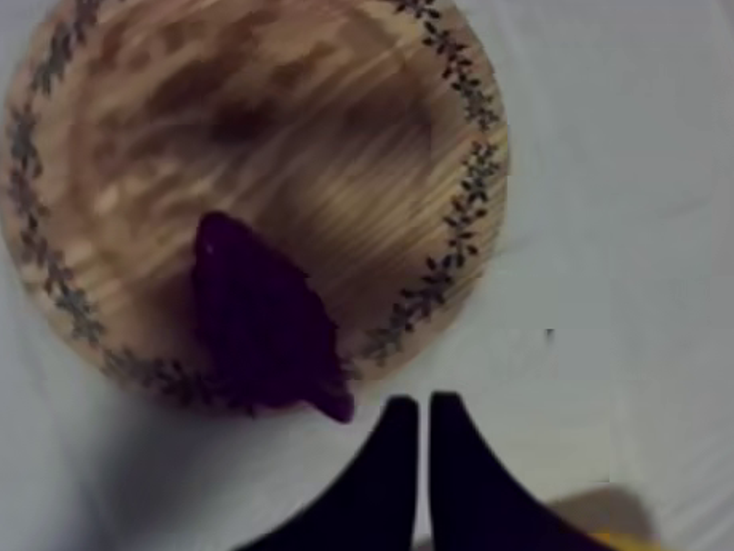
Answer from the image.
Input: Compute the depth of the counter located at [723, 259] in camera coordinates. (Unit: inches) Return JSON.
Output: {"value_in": 15.7}
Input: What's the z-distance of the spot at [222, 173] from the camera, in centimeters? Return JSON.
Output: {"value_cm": 33.5}
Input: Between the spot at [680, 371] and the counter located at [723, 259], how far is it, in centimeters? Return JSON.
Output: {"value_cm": 9.0}
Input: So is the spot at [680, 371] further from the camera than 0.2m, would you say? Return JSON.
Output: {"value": true}
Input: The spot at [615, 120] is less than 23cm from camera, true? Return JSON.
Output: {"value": false}
